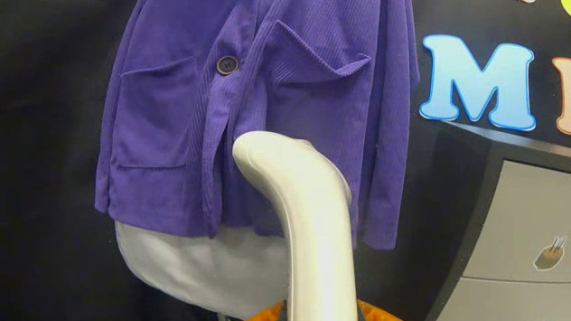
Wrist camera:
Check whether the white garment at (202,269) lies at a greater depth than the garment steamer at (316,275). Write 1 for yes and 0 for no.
1
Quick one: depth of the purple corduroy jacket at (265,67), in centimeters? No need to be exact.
27 cm
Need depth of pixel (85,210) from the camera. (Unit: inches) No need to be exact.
30 in
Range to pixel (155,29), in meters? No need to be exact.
0.33 m
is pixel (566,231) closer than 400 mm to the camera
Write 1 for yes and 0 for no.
1
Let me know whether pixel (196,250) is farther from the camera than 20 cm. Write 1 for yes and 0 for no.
1
